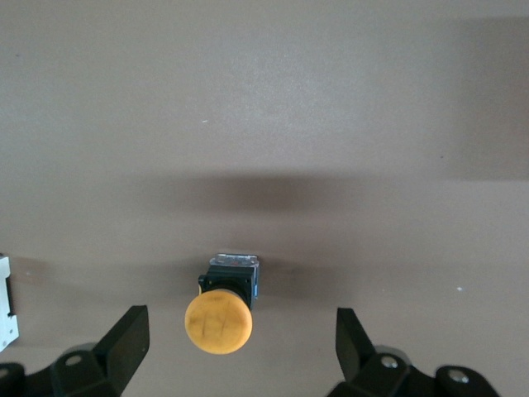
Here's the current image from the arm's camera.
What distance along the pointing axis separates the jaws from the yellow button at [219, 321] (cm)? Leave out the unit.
1.3
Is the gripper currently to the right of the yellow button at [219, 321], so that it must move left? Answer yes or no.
Yes
